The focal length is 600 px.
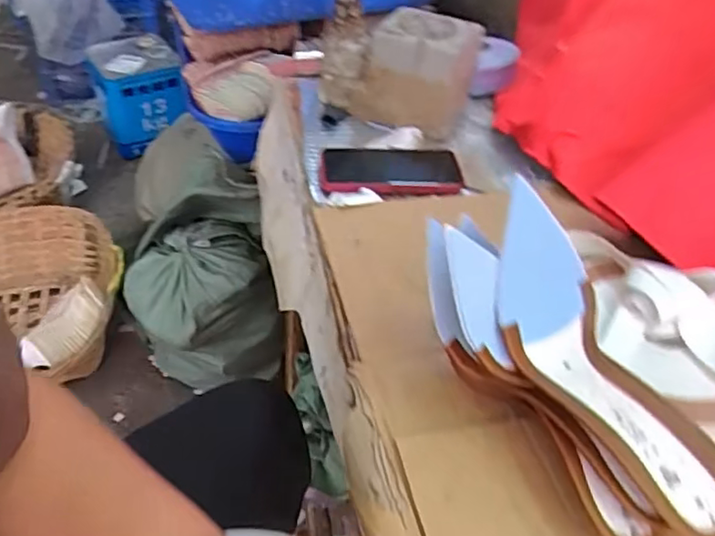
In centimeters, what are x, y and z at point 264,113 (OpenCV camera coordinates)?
(-16.6, -27.4, 106.6)

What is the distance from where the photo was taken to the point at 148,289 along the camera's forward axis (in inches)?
47.23

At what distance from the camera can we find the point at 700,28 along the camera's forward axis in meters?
0.64

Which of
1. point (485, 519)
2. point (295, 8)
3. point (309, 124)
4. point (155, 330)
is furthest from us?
point (155, 330)

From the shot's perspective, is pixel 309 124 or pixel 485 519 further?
pixel 309 124

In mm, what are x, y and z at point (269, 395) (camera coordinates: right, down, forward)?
(-98, 142, 653)

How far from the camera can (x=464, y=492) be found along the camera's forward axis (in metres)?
0.41

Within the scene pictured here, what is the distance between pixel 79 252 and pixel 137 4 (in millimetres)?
1086

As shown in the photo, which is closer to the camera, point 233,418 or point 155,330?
point 233,418

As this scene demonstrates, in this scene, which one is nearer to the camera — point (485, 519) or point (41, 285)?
point (485, 519)

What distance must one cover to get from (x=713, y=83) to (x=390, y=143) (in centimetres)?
33.1

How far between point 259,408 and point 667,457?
0.41m

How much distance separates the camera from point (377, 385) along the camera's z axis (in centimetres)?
47.4

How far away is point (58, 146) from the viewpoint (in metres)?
1.90

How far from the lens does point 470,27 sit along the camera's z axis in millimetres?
775

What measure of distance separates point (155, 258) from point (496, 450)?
96.5 cm

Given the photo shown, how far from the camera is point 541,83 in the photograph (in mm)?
760

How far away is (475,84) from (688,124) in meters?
0.31

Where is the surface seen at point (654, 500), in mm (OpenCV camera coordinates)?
(180, 142, 372)

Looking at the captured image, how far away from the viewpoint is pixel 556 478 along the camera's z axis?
0.43 metres

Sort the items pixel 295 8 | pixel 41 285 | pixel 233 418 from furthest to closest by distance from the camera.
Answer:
pixel 41 285 > pixel 295 8 > pixel 233 418

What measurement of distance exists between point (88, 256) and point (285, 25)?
841 mm

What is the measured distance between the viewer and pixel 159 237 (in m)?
1.22
